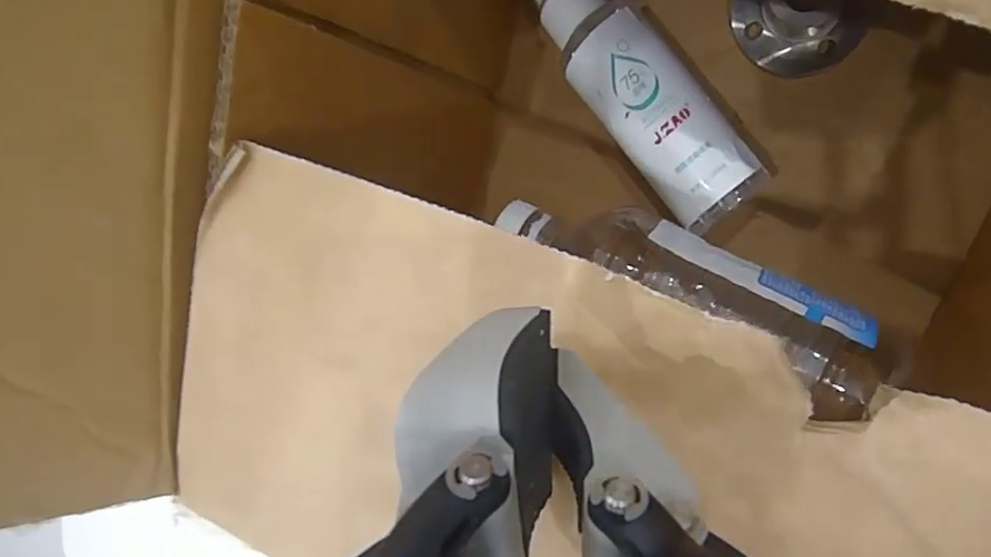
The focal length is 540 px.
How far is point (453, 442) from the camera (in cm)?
9.2
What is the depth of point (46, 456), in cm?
14.5
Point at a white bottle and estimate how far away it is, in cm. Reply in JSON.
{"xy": [621, 67], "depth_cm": 20.4}
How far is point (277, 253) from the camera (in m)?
0.143
